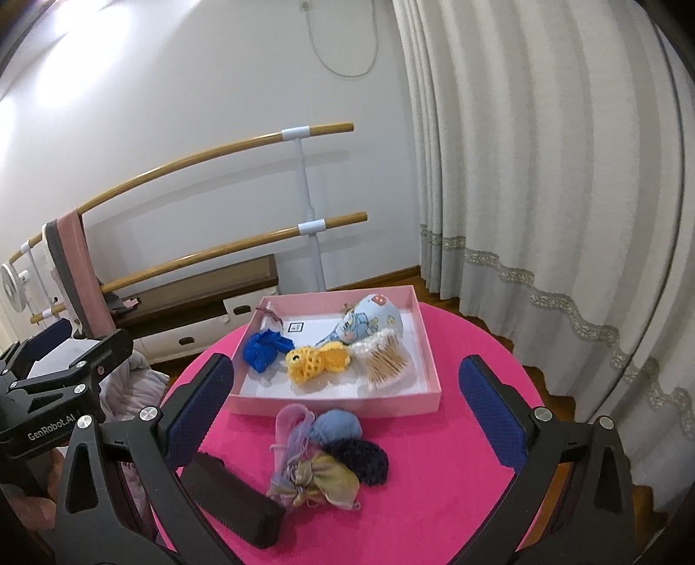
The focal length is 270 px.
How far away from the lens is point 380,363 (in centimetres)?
33.8

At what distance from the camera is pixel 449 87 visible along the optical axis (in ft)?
3.378

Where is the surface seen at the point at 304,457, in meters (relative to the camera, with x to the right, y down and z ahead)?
(-0.042, 0.190, 0.239)

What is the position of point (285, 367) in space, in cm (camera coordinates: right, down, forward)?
(-9.3, 13.9, 40.3)

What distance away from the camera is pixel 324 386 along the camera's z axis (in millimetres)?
363

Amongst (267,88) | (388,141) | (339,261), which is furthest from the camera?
(339,261)

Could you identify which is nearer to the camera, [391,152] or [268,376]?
[268,376]

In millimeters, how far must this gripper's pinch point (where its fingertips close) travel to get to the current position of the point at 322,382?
267

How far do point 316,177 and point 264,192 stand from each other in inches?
13.09

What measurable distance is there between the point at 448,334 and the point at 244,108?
4.960 feet

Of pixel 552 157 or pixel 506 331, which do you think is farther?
pixel 506 331

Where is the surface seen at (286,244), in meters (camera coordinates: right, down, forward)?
(-0.362, -0.224, 1.655)

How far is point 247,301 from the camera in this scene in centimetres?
136.2

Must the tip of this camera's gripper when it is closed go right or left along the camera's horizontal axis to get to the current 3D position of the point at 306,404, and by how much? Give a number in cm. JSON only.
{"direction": "left", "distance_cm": 4.6}

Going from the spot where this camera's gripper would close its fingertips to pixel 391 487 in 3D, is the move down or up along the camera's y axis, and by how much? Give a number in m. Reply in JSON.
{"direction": "down", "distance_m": 0.186}

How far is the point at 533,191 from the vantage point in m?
0.851

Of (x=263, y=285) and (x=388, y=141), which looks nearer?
(x=263, y=285)

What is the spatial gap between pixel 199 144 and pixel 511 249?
66.96 inches

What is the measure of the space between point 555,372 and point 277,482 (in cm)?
120.1

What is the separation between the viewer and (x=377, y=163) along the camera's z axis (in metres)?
1.639

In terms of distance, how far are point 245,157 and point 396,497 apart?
1.584 meters

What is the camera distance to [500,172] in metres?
0.981

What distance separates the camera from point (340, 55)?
1.210 metres

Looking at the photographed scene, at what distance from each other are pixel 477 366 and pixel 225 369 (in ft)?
0.346

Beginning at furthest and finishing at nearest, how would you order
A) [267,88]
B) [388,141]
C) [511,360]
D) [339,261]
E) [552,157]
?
[339,261]
[388,141]
[267,88]
[552,157]
[511,360]

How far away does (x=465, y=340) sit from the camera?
40.4 centimetres

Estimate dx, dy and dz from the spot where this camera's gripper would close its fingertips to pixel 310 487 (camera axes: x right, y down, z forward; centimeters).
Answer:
(-3.5, 17.3, 8.1)
